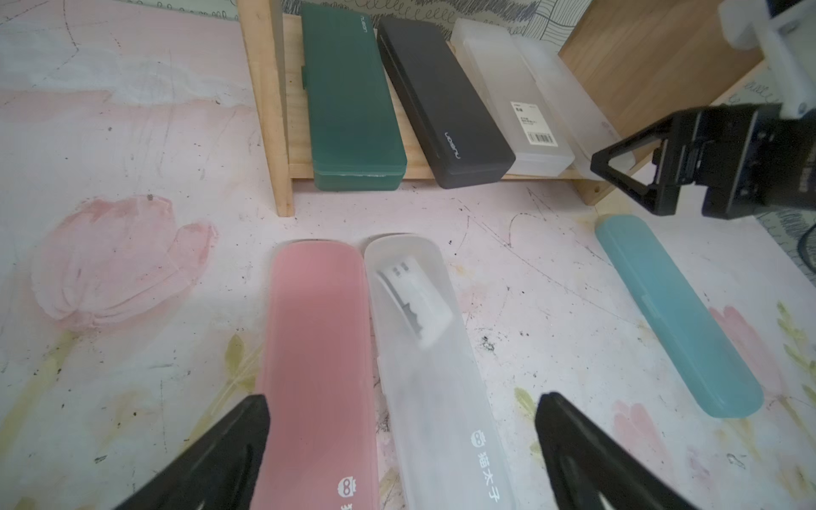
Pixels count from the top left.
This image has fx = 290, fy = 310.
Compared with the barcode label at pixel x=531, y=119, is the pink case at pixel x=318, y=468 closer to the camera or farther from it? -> closer
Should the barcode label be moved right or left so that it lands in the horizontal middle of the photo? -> left
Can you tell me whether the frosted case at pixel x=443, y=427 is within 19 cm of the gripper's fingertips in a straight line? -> Yep
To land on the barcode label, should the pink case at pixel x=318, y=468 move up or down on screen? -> up
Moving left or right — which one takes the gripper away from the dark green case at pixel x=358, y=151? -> right
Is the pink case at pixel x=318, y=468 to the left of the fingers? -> Yep
